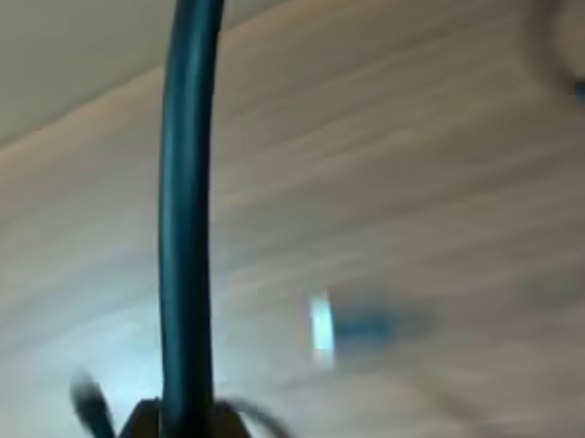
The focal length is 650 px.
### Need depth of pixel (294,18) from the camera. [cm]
approx. 57.1 cm

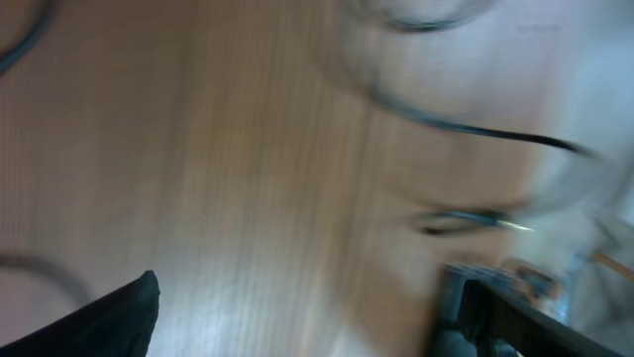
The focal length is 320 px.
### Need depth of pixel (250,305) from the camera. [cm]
approx. 27.9 cm

